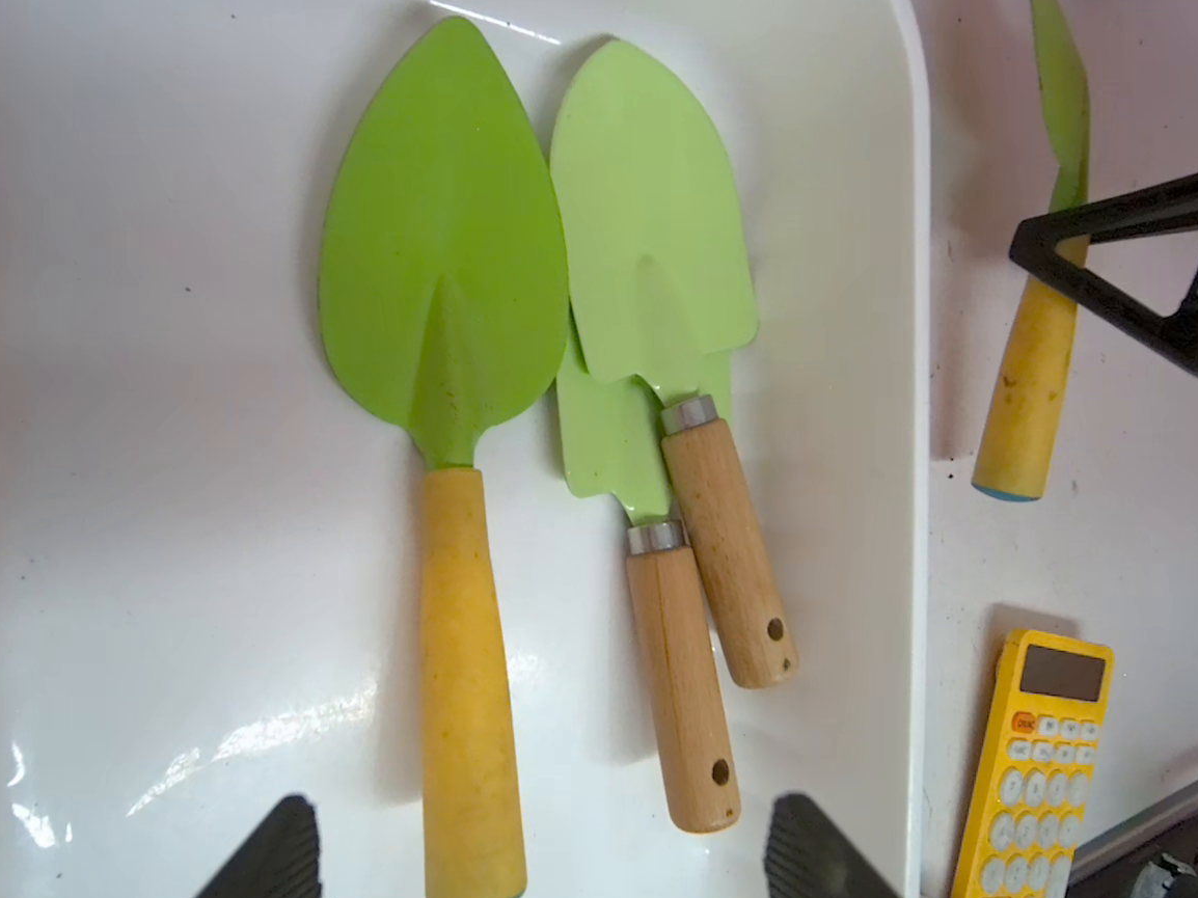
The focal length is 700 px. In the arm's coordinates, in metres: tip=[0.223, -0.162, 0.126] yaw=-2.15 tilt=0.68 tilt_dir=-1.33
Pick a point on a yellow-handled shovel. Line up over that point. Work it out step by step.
Yellow-handled shovel: pixel (447, 265)
Where the gripper would land: (351, 648)
Error right in the picture ~ 0.024 m
Error up in the picture ~ 0.098 m
Picture right, in the arm's axes = (cos(yaw), sin(yaw)) = (cos(-2.15), sin(-2.15)) = (-0.547, -0.837)
Picture up, in the arm's axes = (-sin(yaw), cos(yaw)) = (0.837, -0.547)
Move = error right * picture right + error up * picture up = 0.024 * (-0.547, -0.837) + 0.098 * (0.837, -0.547) = (0.069, -0.074) m
Target = tip + move = (0.223, -0.162) + (0.069, -0.074) = (0.292, -0.236) m
Length of the move = sqrt(0.069**2 + (-0.074)**2) = 0.101 m
Already lined up (within 0.02 m)? 0.101 >= 0.02, so no
